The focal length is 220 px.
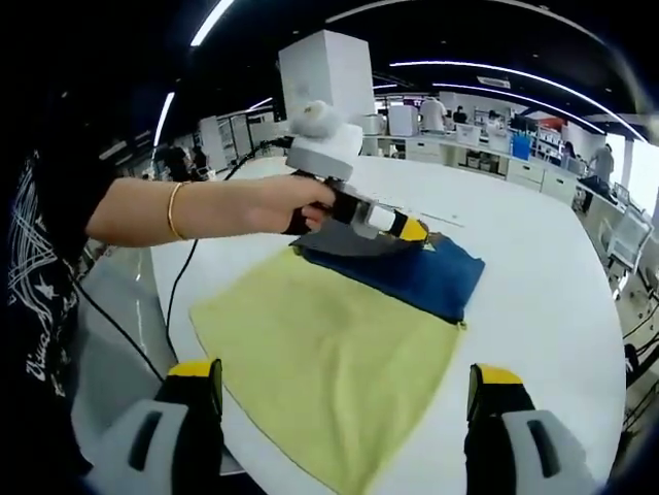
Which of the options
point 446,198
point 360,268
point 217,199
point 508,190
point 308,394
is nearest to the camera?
point 217,199

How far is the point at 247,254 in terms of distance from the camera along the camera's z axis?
0.44 metres

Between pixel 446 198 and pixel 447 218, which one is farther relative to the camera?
pixel 446 198

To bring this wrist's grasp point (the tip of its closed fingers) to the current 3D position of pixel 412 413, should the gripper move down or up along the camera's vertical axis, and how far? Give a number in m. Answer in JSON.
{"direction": "down", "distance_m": 0.091}

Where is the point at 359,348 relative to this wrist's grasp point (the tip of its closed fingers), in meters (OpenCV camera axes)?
(0.010, 0.043, 0.113)

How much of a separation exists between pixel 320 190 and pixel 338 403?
213 mm

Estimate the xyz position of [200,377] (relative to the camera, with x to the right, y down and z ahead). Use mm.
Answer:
(-64, 51, 73)

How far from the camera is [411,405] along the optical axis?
17.6 centimetres

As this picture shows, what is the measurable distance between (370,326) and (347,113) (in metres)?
3.17

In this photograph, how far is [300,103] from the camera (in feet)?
8.40

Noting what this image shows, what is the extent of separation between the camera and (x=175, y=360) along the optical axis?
233 millimetres

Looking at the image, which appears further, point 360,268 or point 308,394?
point 360,268

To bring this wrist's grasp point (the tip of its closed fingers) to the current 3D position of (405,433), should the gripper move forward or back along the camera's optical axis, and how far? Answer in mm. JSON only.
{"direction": "forward", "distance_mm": 25}

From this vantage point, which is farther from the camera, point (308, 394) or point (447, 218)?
point (447, 218)

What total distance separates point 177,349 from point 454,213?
2.126ft

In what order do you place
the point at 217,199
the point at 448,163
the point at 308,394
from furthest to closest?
the point at 448,163, the point at 308,394, the point at 217,199

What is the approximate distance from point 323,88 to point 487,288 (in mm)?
3143

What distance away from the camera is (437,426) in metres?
0.15

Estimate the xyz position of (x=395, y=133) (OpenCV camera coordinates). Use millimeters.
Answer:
(640, -1538, 2158)

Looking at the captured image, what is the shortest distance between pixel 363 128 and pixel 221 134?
4959 mm

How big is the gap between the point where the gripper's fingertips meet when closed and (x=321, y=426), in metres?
0.12

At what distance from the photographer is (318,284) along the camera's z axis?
33.8 cm

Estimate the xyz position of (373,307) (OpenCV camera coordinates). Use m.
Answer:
(0.043, 0.059, 0.289)

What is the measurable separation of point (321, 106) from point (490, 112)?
6494 mm

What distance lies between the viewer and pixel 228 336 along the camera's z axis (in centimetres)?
26.8

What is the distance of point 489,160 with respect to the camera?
11.150ft

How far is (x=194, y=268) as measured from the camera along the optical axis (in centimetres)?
42.1
